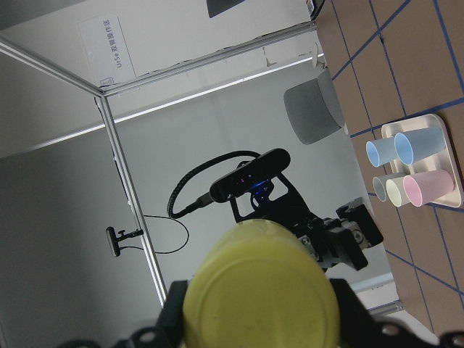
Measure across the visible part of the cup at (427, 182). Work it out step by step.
Physical size ≈ 6.5 cm
Opposite edges: (424, 171), (434, 199)
Size in the image = √((434 - 424)² + (199 - 171)²) = 30 px
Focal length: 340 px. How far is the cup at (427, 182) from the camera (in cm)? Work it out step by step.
Distance from the camera = focal length · physical size / size in the image = 340 · 6.5 / 30 = 73.7 cm
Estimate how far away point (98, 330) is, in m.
2.683
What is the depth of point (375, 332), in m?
0.109
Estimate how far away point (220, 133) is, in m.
2.617
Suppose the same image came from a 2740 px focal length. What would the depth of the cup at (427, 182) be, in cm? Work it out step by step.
Distance from the camera = focal length · physical size / size in the image = 2740 · 6.5 / 30 = 593.7 cm
